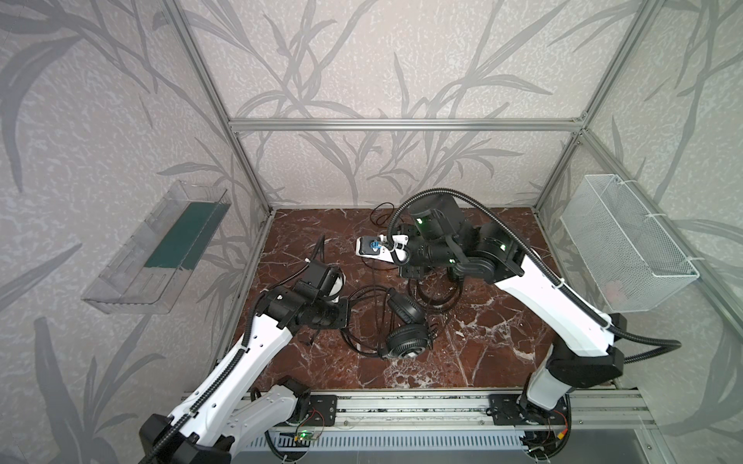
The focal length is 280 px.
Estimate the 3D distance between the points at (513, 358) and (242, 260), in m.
0.999
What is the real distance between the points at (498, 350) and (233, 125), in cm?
111.5
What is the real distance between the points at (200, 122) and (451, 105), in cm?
78.4
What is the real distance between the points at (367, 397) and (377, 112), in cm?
87.5
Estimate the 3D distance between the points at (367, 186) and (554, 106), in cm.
72.4
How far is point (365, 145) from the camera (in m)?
1.052
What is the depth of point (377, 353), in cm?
63.6
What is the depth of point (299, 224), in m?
1.180
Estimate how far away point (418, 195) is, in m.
0.431
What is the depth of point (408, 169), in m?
1.135
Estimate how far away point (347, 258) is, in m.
1.075
